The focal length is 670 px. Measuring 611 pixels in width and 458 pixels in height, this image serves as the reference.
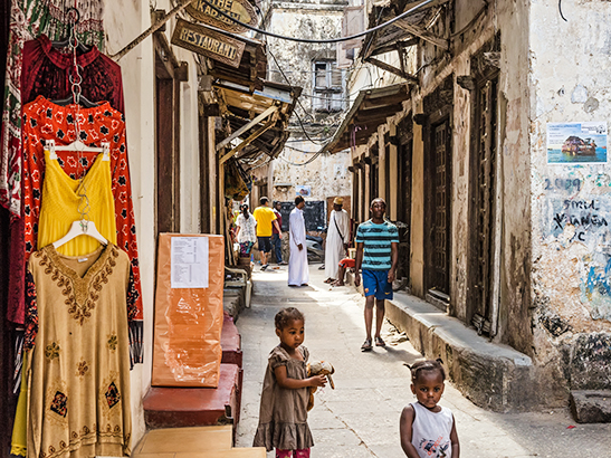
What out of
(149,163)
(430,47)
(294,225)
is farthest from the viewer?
(294,225)

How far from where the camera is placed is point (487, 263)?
6678 mm

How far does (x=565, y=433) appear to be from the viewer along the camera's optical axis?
4767 mm

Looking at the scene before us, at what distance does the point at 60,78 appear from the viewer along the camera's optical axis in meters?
2.73

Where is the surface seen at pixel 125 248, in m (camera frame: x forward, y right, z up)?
(3.00, -0.79, -0.09)

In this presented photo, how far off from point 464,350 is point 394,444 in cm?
145

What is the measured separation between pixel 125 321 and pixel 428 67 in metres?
7.78

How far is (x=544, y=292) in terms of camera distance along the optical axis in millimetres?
5343

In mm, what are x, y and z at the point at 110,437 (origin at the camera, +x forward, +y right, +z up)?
(2879, -823, -880)

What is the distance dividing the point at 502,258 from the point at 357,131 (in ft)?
27.6

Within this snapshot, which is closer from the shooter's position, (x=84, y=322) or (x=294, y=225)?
(x=84, y=322)

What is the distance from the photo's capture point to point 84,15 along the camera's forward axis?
9.92ft

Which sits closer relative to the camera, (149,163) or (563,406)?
(149,163)

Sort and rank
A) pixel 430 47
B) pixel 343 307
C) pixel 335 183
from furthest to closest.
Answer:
pixel 335 183 → pixel 343 307 → pixel 430 47

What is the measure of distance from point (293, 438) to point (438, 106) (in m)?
6.65

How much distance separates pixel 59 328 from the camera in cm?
267

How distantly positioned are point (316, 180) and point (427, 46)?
1542 centimetres

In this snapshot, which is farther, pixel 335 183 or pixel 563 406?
pixel 335 183

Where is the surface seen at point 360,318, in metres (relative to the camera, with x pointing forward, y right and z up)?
(10.12, 0.83, -1.36)

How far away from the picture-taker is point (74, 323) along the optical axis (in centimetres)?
273

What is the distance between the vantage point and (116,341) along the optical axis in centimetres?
290

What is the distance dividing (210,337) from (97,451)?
1.63 m

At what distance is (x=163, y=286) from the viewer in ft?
14.7
